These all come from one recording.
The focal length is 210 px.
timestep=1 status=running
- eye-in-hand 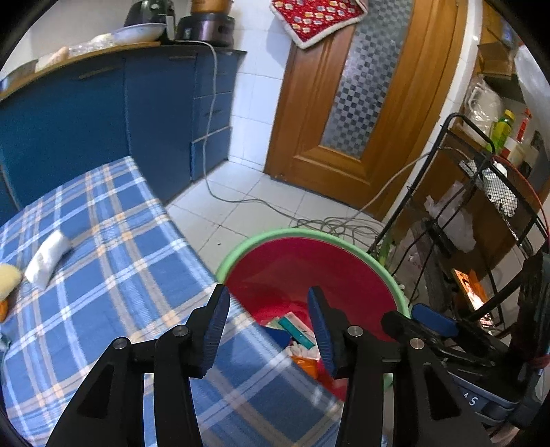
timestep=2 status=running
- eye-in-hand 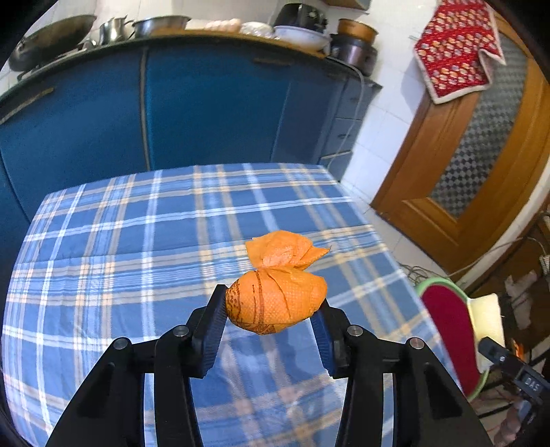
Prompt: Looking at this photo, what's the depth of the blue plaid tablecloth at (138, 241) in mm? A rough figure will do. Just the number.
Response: 214

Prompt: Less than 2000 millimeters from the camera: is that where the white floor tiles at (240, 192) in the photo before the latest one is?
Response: Yep.

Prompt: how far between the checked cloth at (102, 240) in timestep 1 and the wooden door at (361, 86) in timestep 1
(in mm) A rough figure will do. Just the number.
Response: 1189

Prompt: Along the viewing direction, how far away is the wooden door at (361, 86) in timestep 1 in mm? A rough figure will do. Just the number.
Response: 811

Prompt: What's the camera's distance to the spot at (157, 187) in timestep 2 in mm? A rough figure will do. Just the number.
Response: 280

